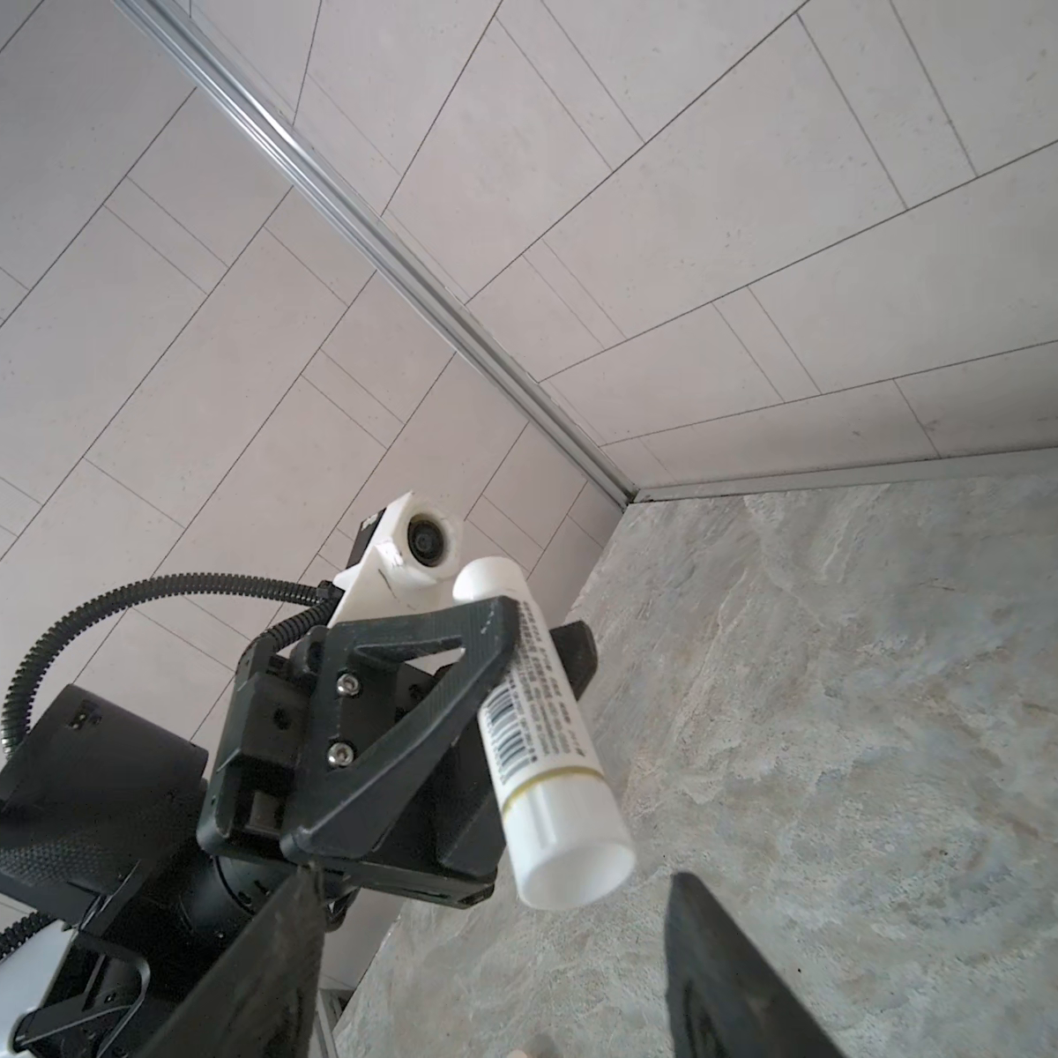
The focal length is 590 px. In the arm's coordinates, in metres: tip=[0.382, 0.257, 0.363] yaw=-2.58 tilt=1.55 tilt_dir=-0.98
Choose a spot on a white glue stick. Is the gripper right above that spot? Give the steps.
White glue stick: at (541, 742)
Going straight down, the gripper lands: below the image
Offset right in the image ≈ 0.007 m
Offset up in the image ≈ 0.041 m
Image right, in the arm's axes = (cos(yaw), sin(yaw)) = (cos(-2.58), sin(-2.58)) = (-0.846, -0.533)
Image up, in the arm's axes = (-sin(yaw), cos(yaw)) = (0.533, -0.846)
Move = offset right × image right + offset up × image up = 0.007 × (-0.846, -0.533) + 0.041 × (0.533, -0.846) = (0.016, -0.038) m
Goal = tip + move = (0.382, 0.257) + (0.016, -0.038) = (0.398, 0.219) m
Distance to move = √(0.016² + (-0.038)²) = 0.041 m
Lined up (within 0.02 m)? 0.041 ≥ 0.02, so no
